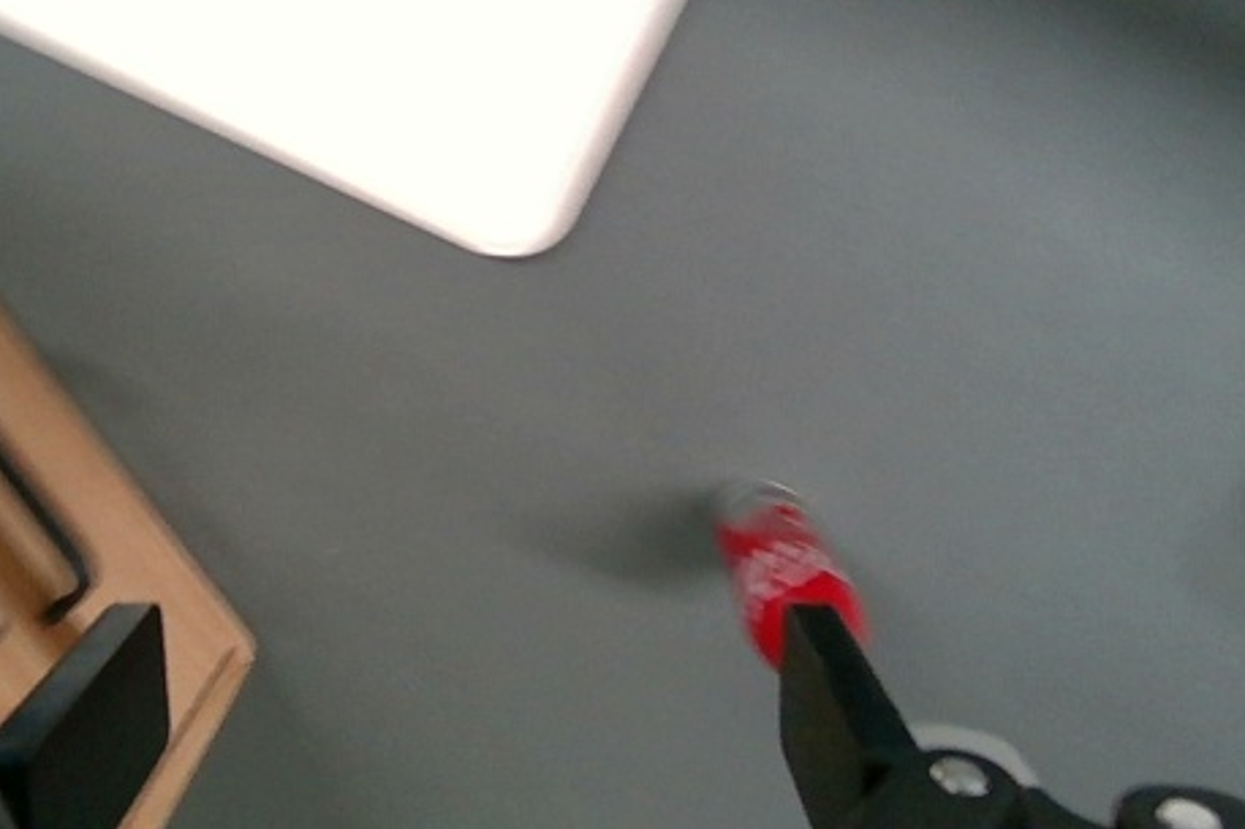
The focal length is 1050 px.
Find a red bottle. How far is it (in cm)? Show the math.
Location: (781, 563)
Edge pixels: (735, 584), (828, 554)
Size in the image = sqrt((828 - 735)**2 + (584 - 554)**2) = 98 px
Actual size ~ 4.8 cm
Depth = focal length * actual size / size in the image = 1050 * 4.8 / 98 = 51.4 cm
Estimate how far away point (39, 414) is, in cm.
55.1
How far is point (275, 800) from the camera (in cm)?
62.7
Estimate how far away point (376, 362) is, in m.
0.58
